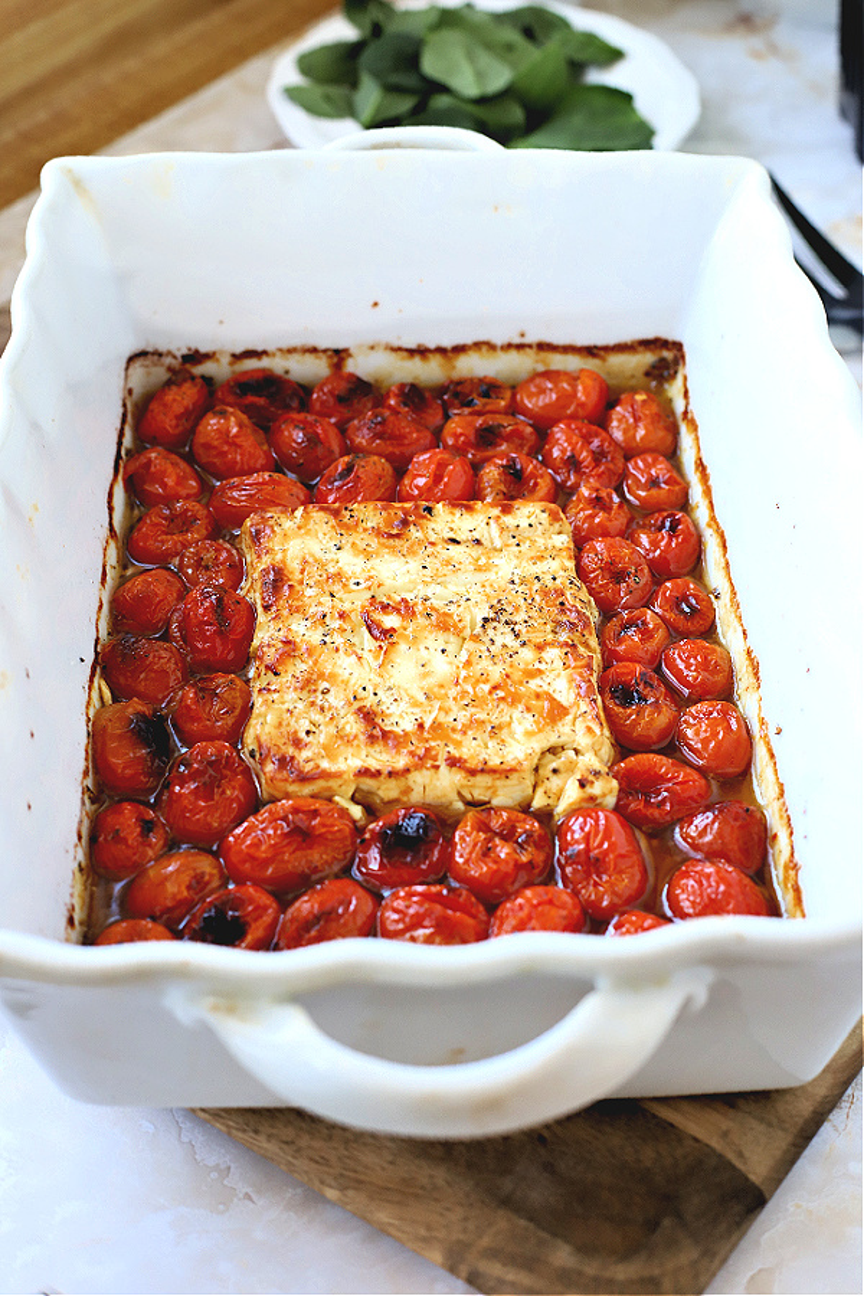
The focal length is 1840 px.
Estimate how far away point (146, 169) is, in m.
0.566
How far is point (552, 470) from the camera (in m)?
0.591
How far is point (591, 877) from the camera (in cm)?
48.1
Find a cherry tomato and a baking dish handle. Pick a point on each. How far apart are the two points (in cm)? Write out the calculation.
Cherry tomato: at (290, 844), depth ≈ 48.4 cm
Baking dish handle: at (451, 1089), depth ≈ 38.6 cm
Offset in the image plane ≈ 5.8 cm
Depth offset = 48.4 − 38.6 = 9.8 cm
Straight-line distance = √(offset in the image plane² + depth offset²) = √(5.8² + 9.8²) = 11.4 cm
